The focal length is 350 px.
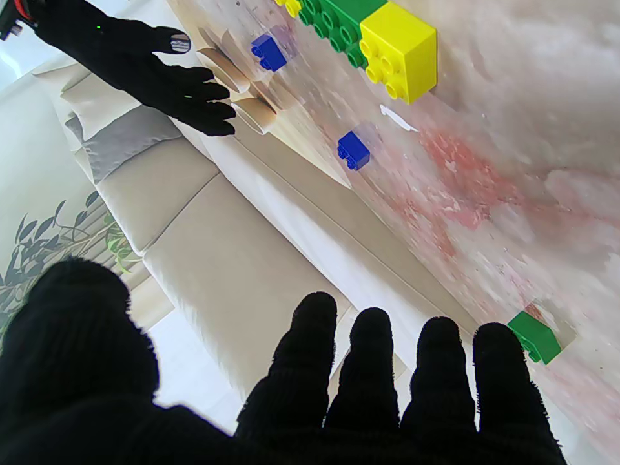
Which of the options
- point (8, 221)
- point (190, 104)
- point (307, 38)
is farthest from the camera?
point (8, 221)

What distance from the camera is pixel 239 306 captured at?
23.58 inches

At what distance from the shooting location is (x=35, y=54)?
2246 mm

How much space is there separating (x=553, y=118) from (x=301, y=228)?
51.3 centimetres

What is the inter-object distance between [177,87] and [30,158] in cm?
70.0

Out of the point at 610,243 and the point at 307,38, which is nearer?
the point at 610,243

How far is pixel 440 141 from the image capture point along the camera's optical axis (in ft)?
0.710

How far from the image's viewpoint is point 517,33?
0.379 feet

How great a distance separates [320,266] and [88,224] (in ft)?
1.616

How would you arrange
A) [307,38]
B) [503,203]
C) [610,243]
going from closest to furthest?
[610,243], [503,203], [307,38]

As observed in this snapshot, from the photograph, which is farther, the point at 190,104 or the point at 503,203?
the point at 190,104

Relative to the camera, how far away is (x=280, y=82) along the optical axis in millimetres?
481

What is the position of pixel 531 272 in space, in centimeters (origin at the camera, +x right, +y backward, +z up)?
(15.6, -23.5, -2.8)

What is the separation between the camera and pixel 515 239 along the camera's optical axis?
8.63 inches

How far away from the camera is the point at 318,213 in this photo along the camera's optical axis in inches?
24.86

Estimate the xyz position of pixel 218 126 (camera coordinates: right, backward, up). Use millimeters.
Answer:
(-101, -408, 118)

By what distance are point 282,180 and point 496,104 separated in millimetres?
552

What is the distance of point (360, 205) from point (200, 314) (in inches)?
12.84

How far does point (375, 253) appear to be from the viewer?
571 millimetres

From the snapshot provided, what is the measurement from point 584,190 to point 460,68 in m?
0.074

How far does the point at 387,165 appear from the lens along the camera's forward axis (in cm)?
34.7

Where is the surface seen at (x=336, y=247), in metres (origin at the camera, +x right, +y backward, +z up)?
(0.046, -0.594, -0.026)

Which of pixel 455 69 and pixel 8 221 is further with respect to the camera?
pixel 8 221
